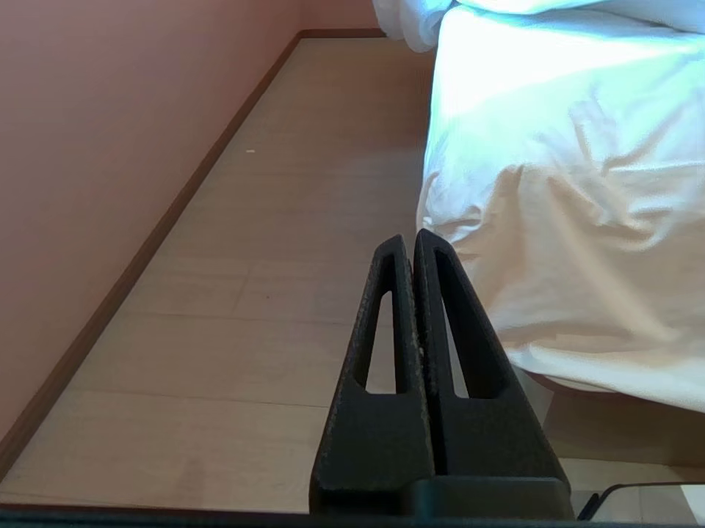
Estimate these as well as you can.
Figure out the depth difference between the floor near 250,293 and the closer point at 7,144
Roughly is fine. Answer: I'd say 0.3 m.
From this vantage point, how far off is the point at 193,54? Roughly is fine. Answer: It's roughly 1.4 m from the lens.
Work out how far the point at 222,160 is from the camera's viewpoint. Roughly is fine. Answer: Its depth is about 1.5 m.
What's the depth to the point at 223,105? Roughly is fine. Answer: Roughly 1.6 m.
